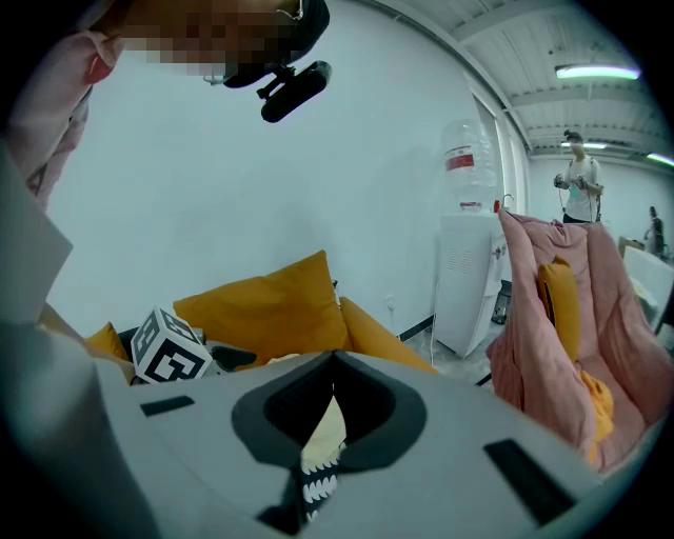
- How far away does the point at (x=333, y=316) sit from the point where this was shot (centimeters)? Leave out the unit.
= 47.4
- The point at (x=371, y=235) is how far from the camera (centimeters)? Leave out the unit.
= 69.1
- Judging from the image, how far is the point at (x=196, y=282) from the point at (x=371, y=235) (centimeters)? Leave out the unit.
= 72.7
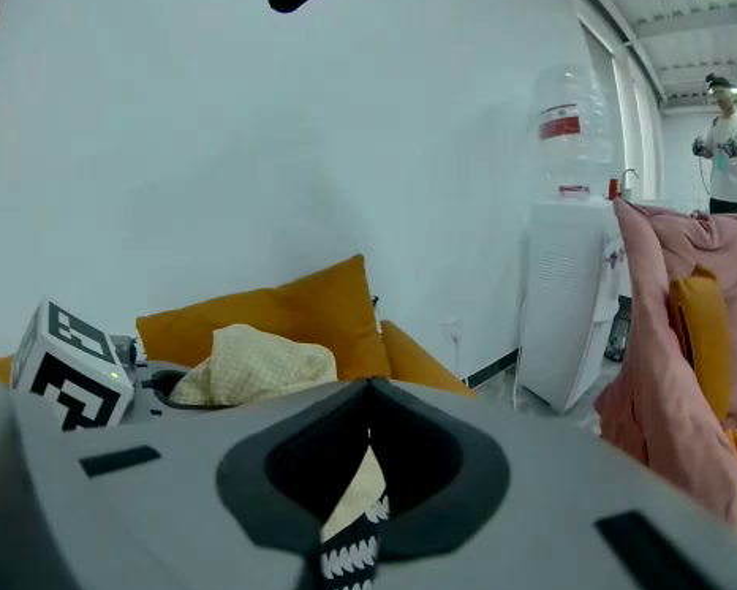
- How far away does the point at (x=285, y=190) sit from the point where this was shot (centimeters)? Leave out the unit.
= 52.7
- The point at (x=483, y=249) is how far from the camera (centimeters)? Leave out the unit.
= 80.2
- Judging from the image, how far is the point at (x=546, y=331) from the point at (x=393, y=113) (centimeters)? Leave out the unit.
= 93.8
